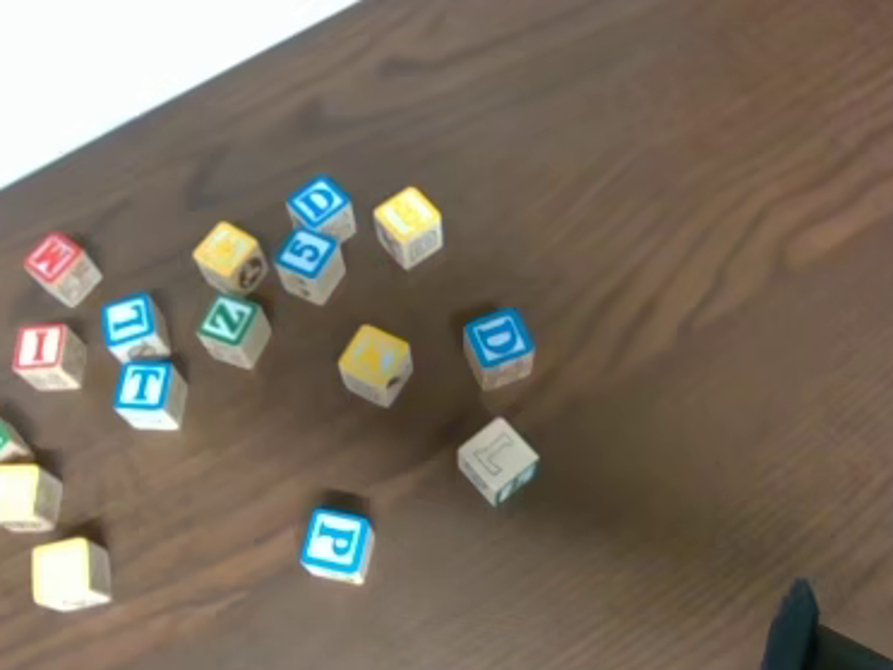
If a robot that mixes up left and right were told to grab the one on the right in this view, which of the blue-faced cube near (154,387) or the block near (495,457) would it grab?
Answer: The blue-faced cube.
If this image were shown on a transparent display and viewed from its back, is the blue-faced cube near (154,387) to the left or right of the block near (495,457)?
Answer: Right.
